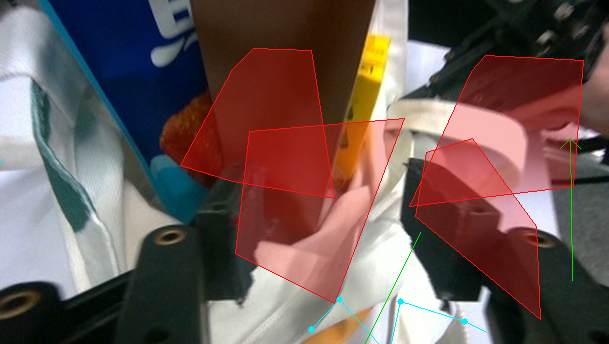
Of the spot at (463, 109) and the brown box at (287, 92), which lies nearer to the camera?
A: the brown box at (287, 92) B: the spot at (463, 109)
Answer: A
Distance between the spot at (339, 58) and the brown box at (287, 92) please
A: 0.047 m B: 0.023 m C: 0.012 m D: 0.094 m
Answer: B
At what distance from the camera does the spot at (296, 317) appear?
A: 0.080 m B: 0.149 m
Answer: B
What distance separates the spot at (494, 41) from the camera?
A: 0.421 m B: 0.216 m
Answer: B
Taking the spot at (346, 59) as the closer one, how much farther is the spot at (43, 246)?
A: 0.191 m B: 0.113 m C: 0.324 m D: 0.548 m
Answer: B
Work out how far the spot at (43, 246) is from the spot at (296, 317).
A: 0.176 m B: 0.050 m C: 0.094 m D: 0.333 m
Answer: A
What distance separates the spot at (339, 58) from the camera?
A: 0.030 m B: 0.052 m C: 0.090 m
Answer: C
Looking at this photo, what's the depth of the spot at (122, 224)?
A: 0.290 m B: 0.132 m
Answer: B
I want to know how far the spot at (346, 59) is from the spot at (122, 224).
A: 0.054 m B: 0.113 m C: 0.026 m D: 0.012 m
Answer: B
